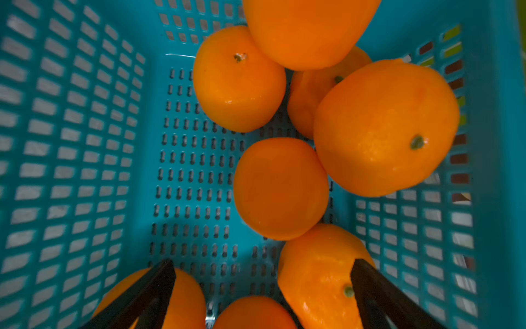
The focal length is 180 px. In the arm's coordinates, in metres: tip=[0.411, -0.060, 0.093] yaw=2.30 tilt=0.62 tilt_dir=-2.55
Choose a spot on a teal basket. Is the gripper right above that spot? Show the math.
Teal basket: at (117, 160)
Spot straight below the gripper: (254, 235)
Error right in the picture ~ -0.107 m
Error up in the picture ~ 0.058 m
Picture right, in the arm's axes = (cos(yaw), sin(yaw)) = (cos(2.30), sin(2.30)) = (-0.666, 0.746)
Picture up, in the arm's axes = (-sin(yaw), cos(yaw)) = (-0.746, -0.666)
Move = error right * picture right + error up * picture up = -0.107 * (-0.666, 0.746) + 0.058 * (-0.746, -0.666) = (0.028, -0.118) m
New position = tip + move = (0.411, -0.060) + (0.028, -0.118) = (0.439, -0.178) m
Length of the move = sqrt(0.028**2 + (-0.118)**2) = 0.121 m
Lined up (within 0.02 m)? 0.121 >= 0.02, so no
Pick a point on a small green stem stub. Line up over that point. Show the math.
Small green stem stub: at (417, 143)
Spot straight below the gripper: (254, 235)
Error right in the picture ~ 0.076 m
Error up in the picture ~ 0.060 m
Picture right, in the arm's axes = (cos(yaw), sin(yaw)) = (cos(2.30), sin(2.30)) = (-0.666, 0.746)
Picture up, in the arm's axes = (-sin(yaw), cos(yaw)) = (-0.746, -0.666)
Move = error right * picture right + error up * picture up = 0.076 * (-0.666, 0.746) + 0.060 * (-0.746, -0.666) = (-0.095, 0.017) m
New position = tip + move = (0.411, -0.060) + (-0.095, 0.017) = (0.316, -0.043) m
Length of the move = sqrt((-0.095)**2 + 0.017**2) = 0.097 m
Lined up already (within 0.02 m)? 0.097 >= 0.02, so no
